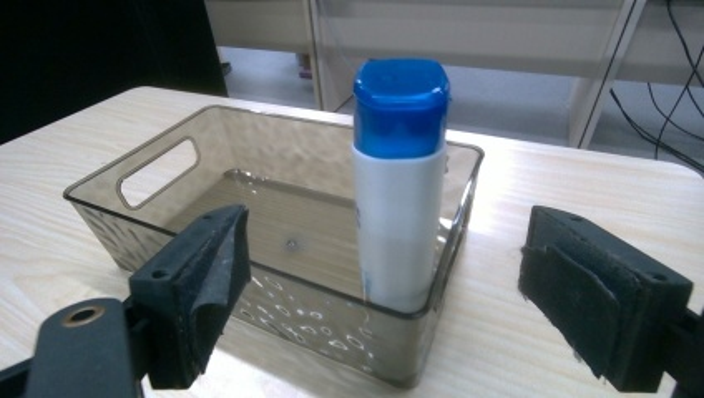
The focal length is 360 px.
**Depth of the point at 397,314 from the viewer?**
15.9 cm

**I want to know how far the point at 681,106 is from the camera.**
154.3 cm

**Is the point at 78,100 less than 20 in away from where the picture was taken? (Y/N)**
N

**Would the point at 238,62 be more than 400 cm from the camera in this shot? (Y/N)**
N

